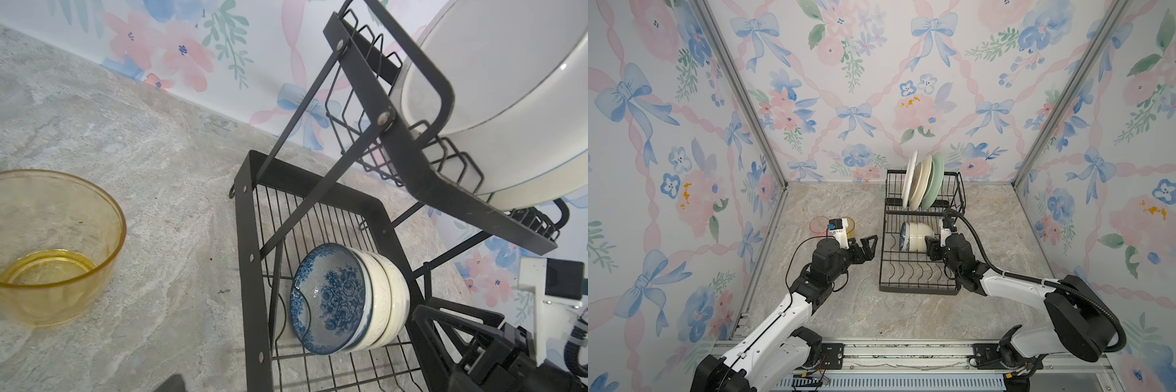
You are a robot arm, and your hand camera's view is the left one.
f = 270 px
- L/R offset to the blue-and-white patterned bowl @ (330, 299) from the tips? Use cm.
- Probably 1.9 cm to the right.
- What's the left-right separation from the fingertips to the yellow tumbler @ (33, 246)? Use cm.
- Maybe 24.4 cm to the left.
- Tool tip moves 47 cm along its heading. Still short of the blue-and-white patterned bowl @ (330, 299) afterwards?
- No.
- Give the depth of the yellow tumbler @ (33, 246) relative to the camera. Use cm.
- The camera is 23.0 cm from the yellow tumbler @ (33, 246).
